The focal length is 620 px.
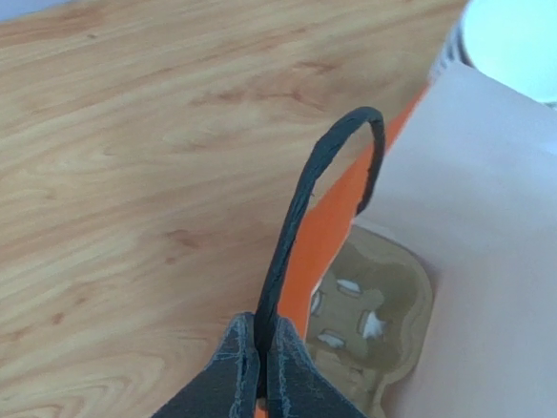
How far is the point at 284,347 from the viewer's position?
116mm

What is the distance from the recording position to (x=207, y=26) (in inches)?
22.05

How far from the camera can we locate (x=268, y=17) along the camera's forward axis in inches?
22.36

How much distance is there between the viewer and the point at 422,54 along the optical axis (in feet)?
1.864

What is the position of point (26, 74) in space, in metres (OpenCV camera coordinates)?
(-0.215, -0.114, 0.531)

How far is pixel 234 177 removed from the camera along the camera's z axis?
0.517 meters

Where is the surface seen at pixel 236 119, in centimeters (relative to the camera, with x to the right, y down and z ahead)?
(-3.7, -7.5, 53.4)

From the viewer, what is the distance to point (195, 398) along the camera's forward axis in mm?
90

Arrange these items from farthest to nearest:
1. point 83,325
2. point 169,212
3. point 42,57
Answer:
point 42,57
point 169,212
point 83,325

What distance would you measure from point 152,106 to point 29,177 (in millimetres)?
117

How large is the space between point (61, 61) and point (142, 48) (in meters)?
0.070

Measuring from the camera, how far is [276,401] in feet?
0.296

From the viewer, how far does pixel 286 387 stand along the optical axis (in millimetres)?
95

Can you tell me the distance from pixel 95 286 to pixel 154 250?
0.053 meters

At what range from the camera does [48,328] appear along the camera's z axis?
0.466m

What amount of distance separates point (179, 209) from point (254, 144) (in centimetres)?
8.4

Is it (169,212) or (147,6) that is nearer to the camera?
(169,212)

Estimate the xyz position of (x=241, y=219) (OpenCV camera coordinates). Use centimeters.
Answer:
(-3.0, 0.9, 50.6)

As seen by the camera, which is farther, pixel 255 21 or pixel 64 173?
pixel 255 21

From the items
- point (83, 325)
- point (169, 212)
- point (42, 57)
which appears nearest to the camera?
point (83, 325)

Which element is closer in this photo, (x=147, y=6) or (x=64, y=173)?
(x=64, y=173)

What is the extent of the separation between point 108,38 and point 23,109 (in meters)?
0.096

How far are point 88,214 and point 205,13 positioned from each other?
20.9 centimetres
